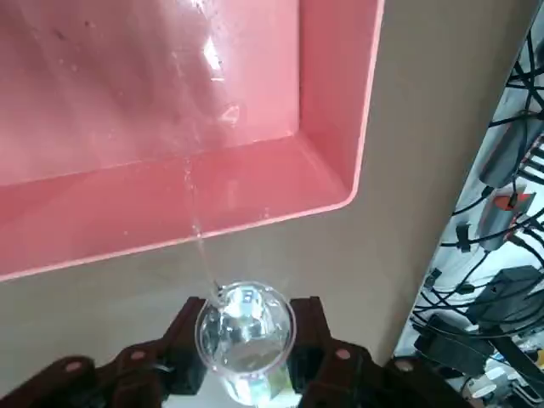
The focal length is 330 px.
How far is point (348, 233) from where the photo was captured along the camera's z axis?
0.435 meters

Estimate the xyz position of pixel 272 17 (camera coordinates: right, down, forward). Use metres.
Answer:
(-0.002, -0.143, 0.245)

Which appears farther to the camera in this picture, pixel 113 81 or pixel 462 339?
pixel 462 339

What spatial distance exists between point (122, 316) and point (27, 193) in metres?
0.215

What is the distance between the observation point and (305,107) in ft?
0.945

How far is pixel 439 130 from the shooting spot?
1.199 ft

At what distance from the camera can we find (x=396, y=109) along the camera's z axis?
0.331 metres

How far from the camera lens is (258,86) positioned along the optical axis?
27.5cm

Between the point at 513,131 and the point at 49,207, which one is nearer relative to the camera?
the point at 49,207

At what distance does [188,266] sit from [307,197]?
0.674 ft

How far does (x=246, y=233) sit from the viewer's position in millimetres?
384

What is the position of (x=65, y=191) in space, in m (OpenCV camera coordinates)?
(-0.170, -0.013, 0.265)

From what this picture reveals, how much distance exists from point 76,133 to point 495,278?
753mm

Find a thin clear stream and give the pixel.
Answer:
[197, 221]

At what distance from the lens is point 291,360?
112 mm

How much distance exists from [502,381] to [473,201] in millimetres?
971

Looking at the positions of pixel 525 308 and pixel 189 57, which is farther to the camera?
pixel 525 308

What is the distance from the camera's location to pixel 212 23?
0.237 m
